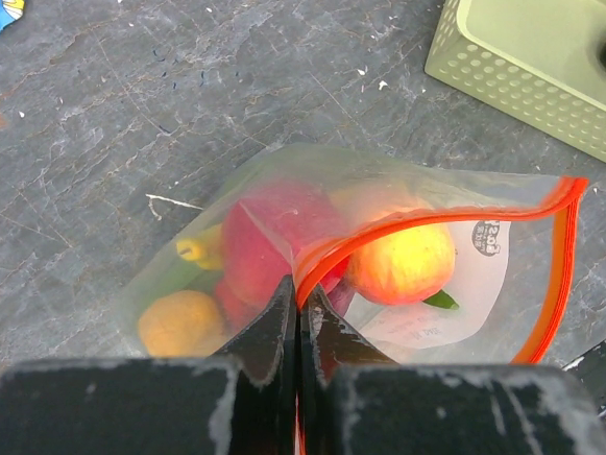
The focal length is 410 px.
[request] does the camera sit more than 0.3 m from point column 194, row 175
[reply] Yes
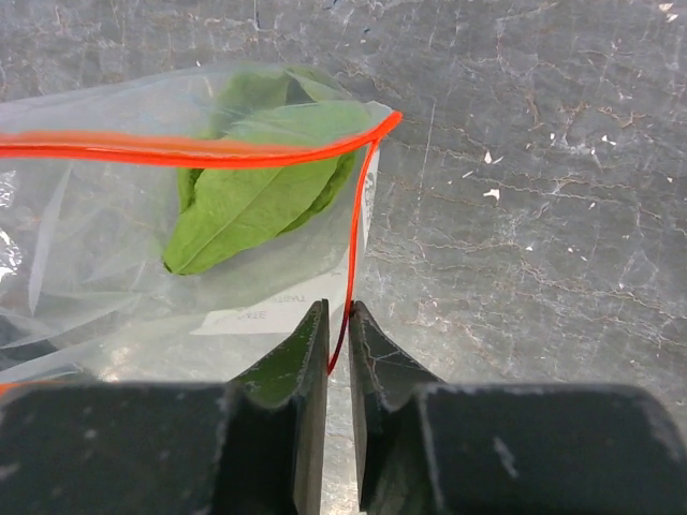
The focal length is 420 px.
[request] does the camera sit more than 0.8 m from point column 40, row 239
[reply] No
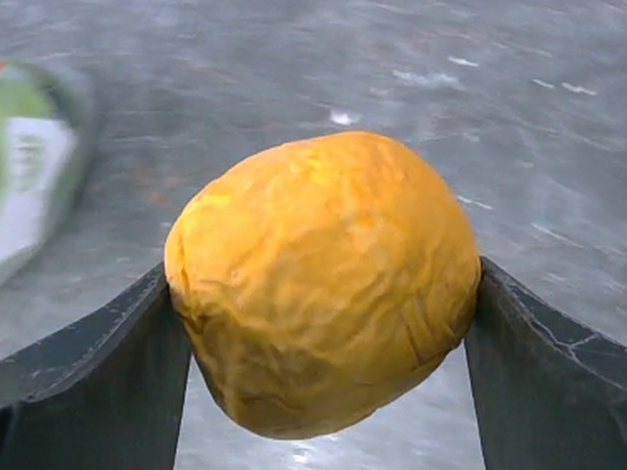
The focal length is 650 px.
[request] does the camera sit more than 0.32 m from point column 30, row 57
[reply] Yes
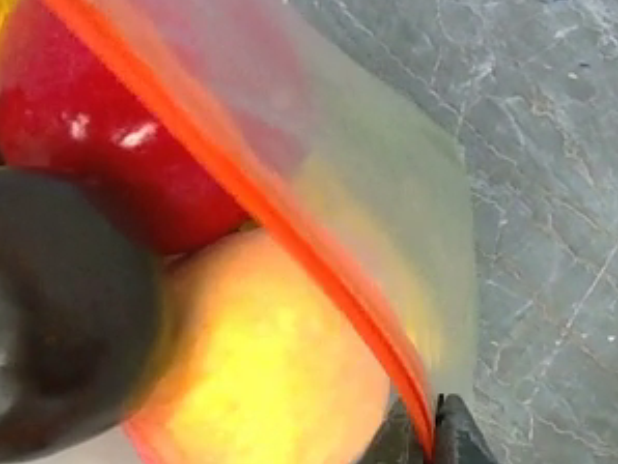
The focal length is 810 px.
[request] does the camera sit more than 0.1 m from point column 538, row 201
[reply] Yes
